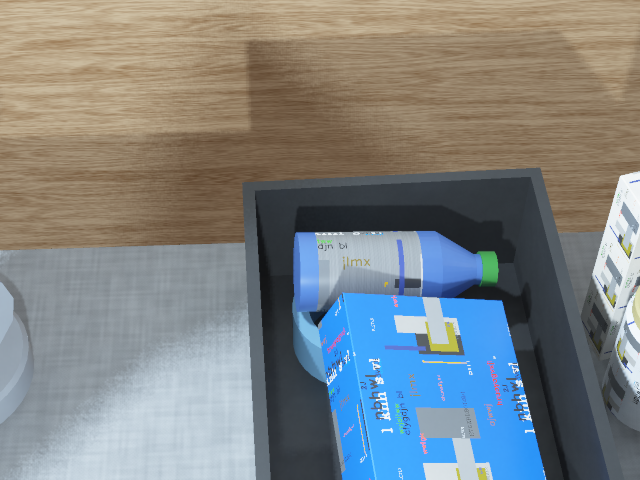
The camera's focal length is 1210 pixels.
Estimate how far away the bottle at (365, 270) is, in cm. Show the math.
Real span ≈ 17.2 cm
Endpoints: (293, 272), (497, 269)
Apparent span = √((497 - 293)² + (272 - 269)²) = 204 px
Distance = focal length · real span / apparent span = 1210 · 17.2 / 204 = 102.0 cm
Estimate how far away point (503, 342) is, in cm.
97.1
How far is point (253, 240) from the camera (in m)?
1.00
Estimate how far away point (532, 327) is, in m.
1.07
